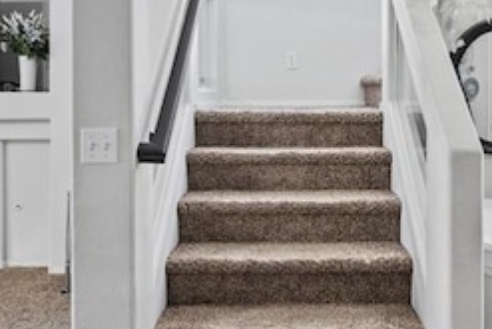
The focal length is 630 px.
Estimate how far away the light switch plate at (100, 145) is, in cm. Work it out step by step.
Edges: (79, 146), (117, 146)
Real size ≈ 12.8 cm
Apparent size = 117 − 79 = 38 px
Distance from the camera = focal length × real size ÷ apparent size = 630 × 12.8 ÷ 38 = 212.2 cm
